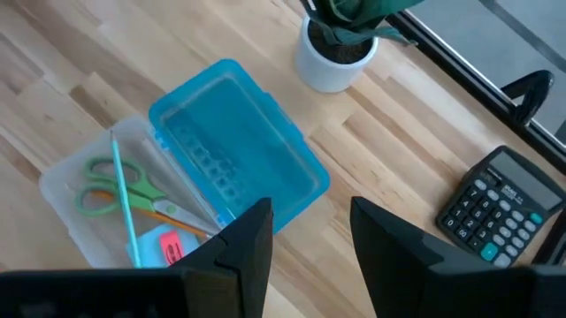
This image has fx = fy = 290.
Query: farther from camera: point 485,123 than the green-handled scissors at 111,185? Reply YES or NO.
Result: YES
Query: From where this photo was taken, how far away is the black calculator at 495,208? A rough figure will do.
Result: About 0.39 m
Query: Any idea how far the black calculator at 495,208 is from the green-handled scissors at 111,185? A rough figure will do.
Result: About 0.51 m
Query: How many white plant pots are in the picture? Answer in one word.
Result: One
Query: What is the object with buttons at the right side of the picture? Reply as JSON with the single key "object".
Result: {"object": "calculator"}
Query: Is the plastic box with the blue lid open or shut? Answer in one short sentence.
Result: The plastic box is open.
